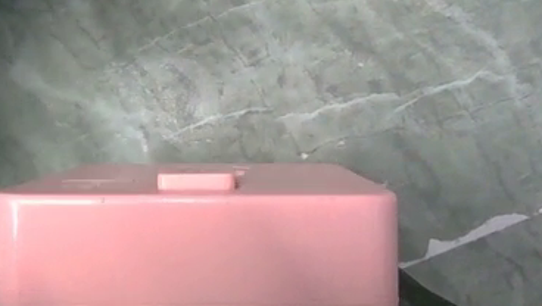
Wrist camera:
What's the extra depth of point (320,162) beyond point (162,206) (centimetres)? Format: JSON -> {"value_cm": 6.5}
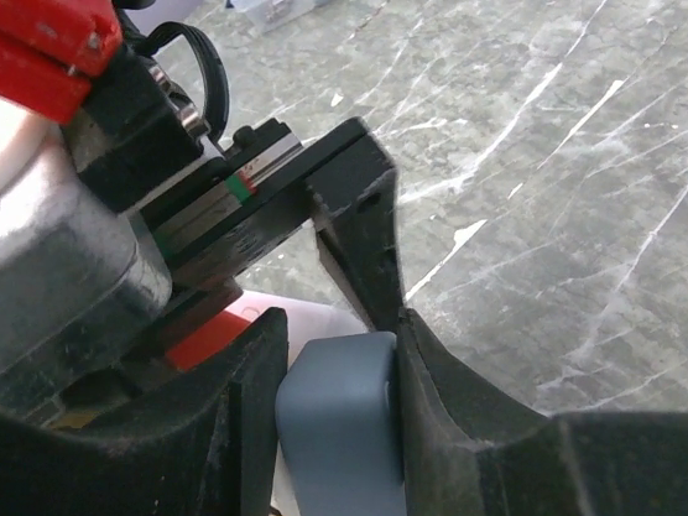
What's the extra depth of point (311,130) beyond point (437,420) (centimetres)? Format: JSON -> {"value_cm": 35.3}
